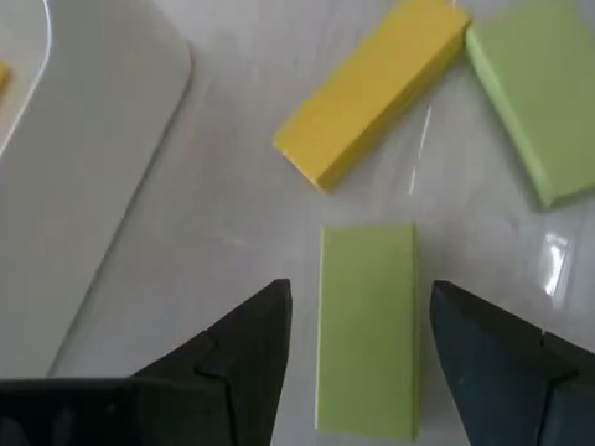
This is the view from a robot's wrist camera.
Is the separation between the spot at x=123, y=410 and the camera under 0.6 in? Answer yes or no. no
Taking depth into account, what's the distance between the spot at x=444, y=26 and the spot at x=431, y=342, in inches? 3.9
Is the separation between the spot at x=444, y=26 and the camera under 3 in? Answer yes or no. no
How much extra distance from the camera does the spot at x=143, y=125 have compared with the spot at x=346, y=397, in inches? 1.5
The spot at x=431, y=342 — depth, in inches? 4.8
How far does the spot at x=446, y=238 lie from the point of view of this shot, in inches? 5.0
